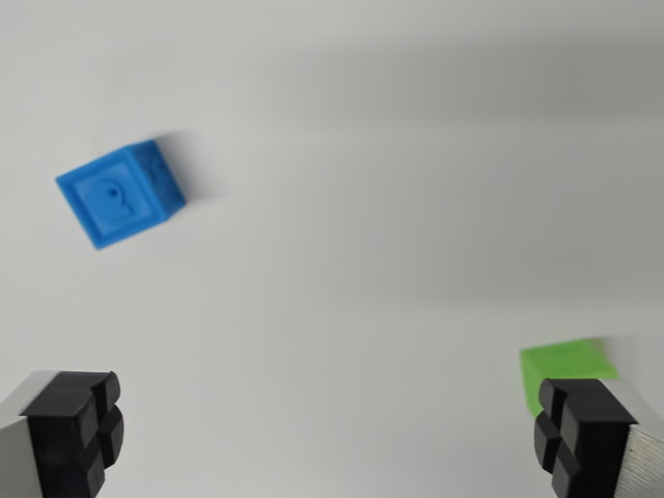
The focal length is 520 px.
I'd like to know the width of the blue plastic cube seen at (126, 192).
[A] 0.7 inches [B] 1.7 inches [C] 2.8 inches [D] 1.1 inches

C

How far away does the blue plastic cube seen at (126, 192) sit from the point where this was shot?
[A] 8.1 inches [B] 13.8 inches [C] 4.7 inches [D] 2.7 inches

B

